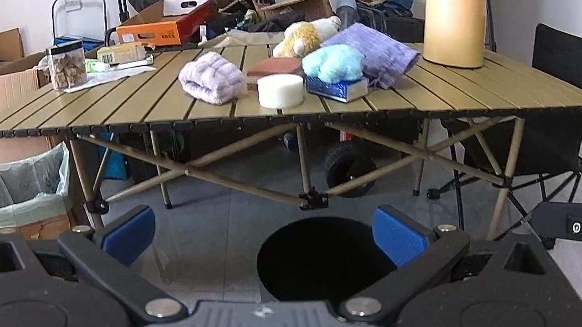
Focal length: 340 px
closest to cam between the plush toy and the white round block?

The white round block

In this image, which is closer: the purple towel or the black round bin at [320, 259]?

The purple towel

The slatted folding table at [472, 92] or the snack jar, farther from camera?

The snack jar

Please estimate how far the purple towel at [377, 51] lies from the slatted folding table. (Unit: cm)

17.5 centimetres

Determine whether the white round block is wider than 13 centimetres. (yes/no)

No

